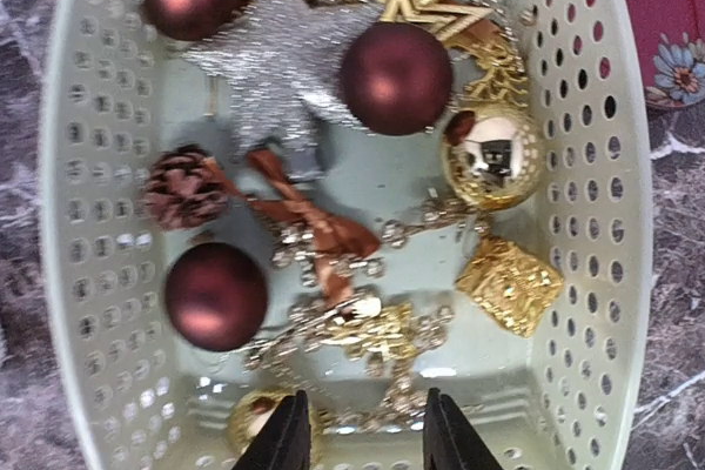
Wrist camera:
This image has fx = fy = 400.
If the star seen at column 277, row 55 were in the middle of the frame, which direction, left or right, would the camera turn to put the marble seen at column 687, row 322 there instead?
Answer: right
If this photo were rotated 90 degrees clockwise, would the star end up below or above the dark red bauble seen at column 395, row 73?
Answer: above
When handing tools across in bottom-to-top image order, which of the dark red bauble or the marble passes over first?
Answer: the marble
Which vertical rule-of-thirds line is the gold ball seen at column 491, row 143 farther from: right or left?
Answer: left
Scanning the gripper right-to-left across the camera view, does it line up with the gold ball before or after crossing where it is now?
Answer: before
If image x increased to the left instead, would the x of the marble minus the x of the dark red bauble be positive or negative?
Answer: negative
